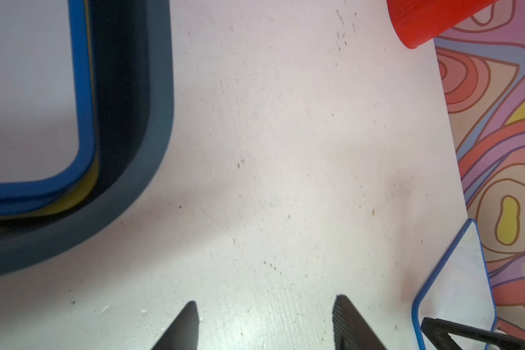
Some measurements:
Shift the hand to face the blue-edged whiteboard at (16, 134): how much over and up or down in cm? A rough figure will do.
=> 9 cm to the left, then 7 cm up
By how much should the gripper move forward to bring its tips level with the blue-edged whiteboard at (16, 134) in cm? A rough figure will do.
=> roughly 2 cm
